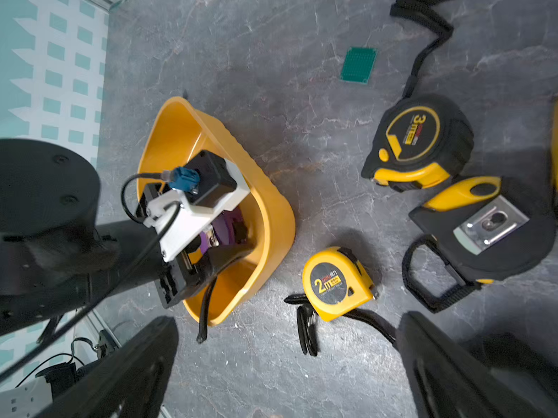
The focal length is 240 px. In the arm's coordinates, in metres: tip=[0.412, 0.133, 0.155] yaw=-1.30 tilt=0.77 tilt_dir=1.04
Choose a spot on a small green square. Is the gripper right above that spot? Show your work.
Small green square: pixel (359, 59)
Going straight down, the gripper lands at: (379, 267)
Gap right in the image ≈ -0.013 m
Gap up in the image ≈ 0.183 m
Image right, in the arm's axes = (cos(yaw), sin(yaw)) = (cos(-1.30), sin(-1.30)) = (0.267, -0.964)
Image up, in the arm's axes = (-sin(yaw), cos(yaw)) = (0.964, 0.267)
Move = gap right × image right + gap up × image up = -0.013 × (0.267, -0.964) + 0.183 × (0.964, 0.267) = (0.173, 0.061) m
New position = tip + move = (0.412, 0.133) + (0.173, 0.061) = (0.585, 0.194) m
Distance to move = √(0.173² + 0.061²) = 0.183 m
Lined up (within 0.02 m)? 0.183 ≥ 0.02, so no
